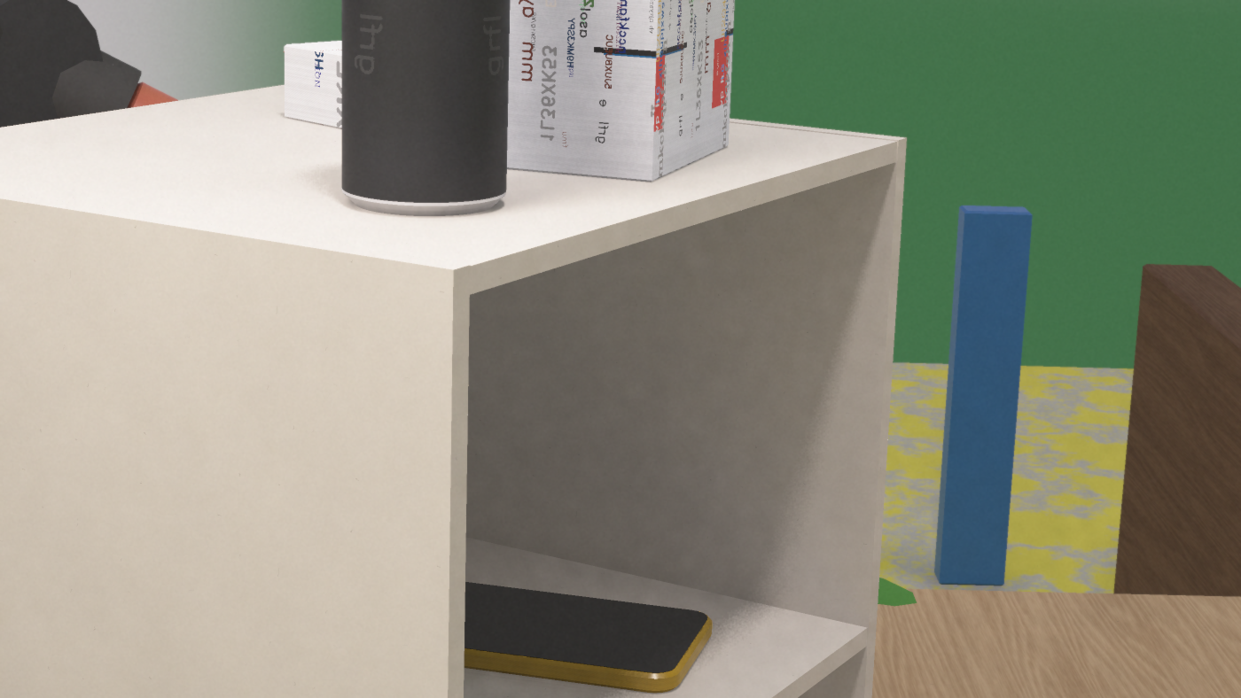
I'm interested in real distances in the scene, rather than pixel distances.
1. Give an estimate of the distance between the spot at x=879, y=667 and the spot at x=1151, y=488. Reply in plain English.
Between the spot at x=879, y=667 and the spot at x=1151, y=488, the distance is 158.3 cm.
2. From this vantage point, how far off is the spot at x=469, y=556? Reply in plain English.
The camera is separated from the spot at x=469, y=556 by 101.1 cm.
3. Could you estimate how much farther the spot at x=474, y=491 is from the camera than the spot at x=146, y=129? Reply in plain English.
Compared with the spot at x=146, y=129, the spot at x=474, y=491 is farther from the lens by 17.1 cm.
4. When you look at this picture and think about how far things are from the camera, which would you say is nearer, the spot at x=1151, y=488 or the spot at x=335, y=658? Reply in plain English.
Checking the spot at x=1151, y=488 against the spot at x=335, y=658, the one with less depth is the spot at x=335, y=658.
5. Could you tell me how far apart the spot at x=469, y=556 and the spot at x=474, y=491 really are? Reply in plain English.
The actual distance between the spot at x=469, y=556 and the spot at x=474, y=491 is close to 3.4 cm.
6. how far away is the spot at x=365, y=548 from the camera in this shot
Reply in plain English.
The photo places the spot at x=365, y=548 at a depth of 66.1 cm.
